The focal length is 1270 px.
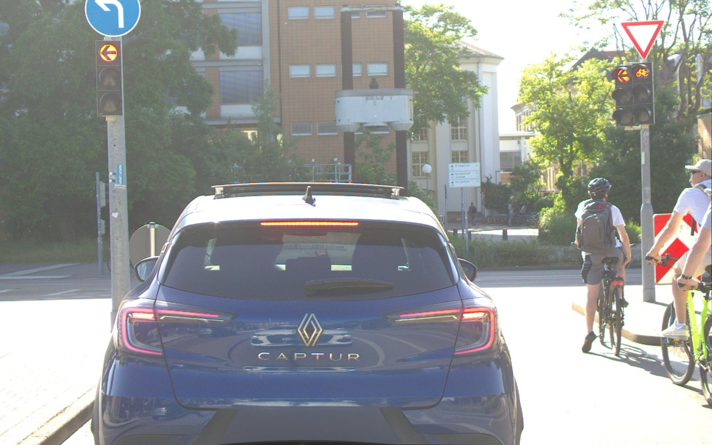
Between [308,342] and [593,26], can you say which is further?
[593,26]

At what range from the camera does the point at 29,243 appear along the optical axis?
183 ft

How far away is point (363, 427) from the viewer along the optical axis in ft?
16.0

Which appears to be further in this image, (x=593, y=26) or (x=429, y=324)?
(x=593, y=26)

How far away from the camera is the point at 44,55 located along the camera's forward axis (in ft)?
165

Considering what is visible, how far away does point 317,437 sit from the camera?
4890 millimetres

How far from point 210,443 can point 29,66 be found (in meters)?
48.5

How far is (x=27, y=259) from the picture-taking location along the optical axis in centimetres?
5097

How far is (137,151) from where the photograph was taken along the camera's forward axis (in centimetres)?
5262

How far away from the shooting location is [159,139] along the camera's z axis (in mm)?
52605

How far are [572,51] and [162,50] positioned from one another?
88.3 feet

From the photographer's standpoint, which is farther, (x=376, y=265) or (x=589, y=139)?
(x=589, y=139)

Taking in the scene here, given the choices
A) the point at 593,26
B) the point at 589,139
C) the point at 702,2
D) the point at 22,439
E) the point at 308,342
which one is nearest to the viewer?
the point at 308,342

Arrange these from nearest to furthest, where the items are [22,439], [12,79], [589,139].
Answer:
[22,439], [12,79], [589,139]

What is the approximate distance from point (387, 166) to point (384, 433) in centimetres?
6295

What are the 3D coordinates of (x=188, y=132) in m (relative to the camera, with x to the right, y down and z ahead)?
(-8.24, -4.24, 63.34)

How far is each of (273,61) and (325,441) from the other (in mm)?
75554

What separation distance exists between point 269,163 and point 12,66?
15562mm

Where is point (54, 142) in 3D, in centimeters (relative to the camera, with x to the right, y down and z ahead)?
(-1207, -305, 5134)

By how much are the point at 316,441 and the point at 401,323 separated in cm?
56

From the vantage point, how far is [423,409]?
4816 millimetres

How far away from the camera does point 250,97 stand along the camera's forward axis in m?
79.6

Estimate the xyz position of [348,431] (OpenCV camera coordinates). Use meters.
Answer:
(-0.02, 0.83, 4.99)
